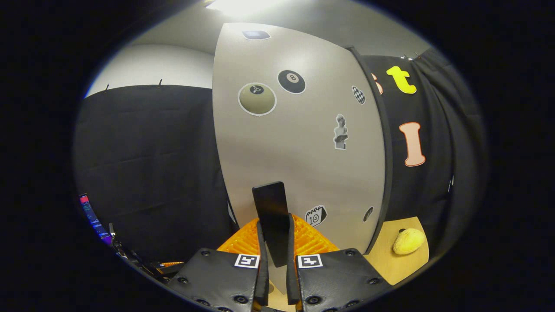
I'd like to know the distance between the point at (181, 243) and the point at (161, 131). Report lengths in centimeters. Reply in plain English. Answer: The segment joining the point at (181, 243) and the point at (161, 131) has a length of 107.3 centimeters.
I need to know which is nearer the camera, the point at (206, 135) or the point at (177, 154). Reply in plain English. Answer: Comparing how far the point at (206, 135) and the point at (177, 154) are from the camera, the nearer is the point at (177, 154).
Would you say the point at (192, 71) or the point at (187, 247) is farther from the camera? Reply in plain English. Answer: From the camera's viewpoint, the farther of the point at (192, 71) and the point at (187, 247) is the point at (192, 71).
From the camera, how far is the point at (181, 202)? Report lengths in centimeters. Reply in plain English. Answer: Looking through the camera, the point at (181, 202) is about 87.3 centimeters away.
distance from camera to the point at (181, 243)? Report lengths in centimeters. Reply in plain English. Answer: In camera coordinates, the point at (181, 243) has a depth of 74.4 centimeters.
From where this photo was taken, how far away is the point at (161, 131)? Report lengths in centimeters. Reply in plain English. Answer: The camera's distance to the point at (161, 131) comes out to 78.6 centimeters.
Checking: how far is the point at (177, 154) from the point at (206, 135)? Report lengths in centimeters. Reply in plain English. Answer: From the point at (177, 154) to the point at (206, 135) it is 35.4 centimeters.
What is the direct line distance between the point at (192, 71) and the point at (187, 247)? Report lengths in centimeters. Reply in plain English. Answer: Going straight from the point at (192, 71) to the point at (187, 247) covers 216.7 centimeters.
